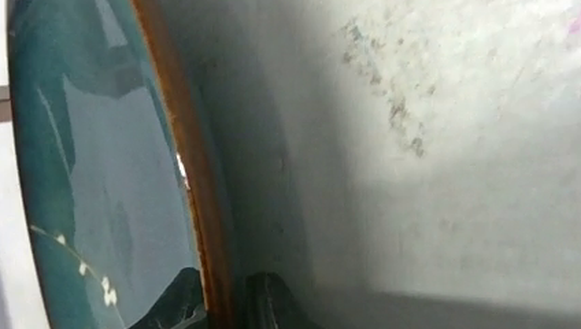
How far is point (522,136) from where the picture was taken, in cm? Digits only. 8.9
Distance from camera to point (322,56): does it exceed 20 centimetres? No
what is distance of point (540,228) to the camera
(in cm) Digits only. 8.9
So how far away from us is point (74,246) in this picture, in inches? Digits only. 10.2
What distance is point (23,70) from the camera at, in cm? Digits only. 24.5
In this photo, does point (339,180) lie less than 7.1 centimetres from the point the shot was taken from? No
